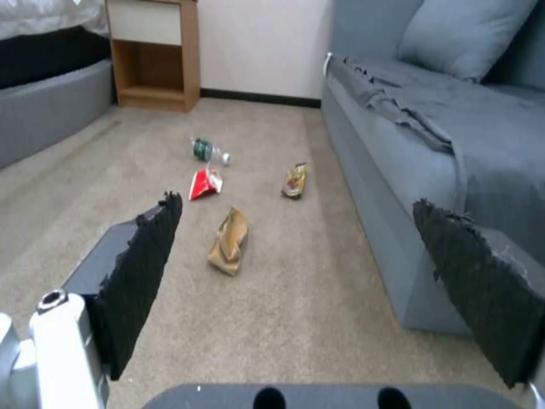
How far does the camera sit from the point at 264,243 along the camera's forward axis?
765mm

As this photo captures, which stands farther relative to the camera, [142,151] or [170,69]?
[170,69]

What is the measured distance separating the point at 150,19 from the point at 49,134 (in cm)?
64.9

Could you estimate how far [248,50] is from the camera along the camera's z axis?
1753 mm

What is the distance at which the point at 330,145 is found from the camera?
1377mm

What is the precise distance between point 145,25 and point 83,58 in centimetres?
31.9

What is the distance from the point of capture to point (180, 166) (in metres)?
1.069

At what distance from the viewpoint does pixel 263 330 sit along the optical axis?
56.1 centimetres

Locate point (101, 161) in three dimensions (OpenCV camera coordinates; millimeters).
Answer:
(-654, -123, 1045)

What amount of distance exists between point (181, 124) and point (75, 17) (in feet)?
1.771

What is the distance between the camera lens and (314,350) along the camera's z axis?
538 millimetres

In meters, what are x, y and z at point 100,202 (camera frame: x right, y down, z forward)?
(-0.532, -0.005, 0.843)

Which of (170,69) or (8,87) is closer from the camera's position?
(8,87)

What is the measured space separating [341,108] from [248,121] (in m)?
0.584

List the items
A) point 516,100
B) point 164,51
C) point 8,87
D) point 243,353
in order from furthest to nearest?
point 164,51 → point 8,87 → point 516,100 → point 243,353

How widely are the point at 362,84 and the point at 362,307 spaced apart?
52.6 cm

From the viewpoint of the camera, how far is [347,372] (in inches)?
20.12

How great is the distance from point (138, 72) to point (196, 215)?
125.6 centimetres

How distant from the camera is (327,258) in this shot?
0.745m

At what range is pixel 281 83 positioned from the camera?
1.816 meters

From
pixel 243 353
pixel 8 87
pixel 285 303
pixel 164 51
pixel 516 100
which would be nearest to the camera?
pixel 243 353

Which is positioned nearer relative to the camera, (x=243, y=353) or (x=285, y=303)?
(x=243, y=353)

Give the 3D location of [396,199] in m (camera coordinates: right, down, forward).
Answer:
(0.271, -0.009, 0.599)
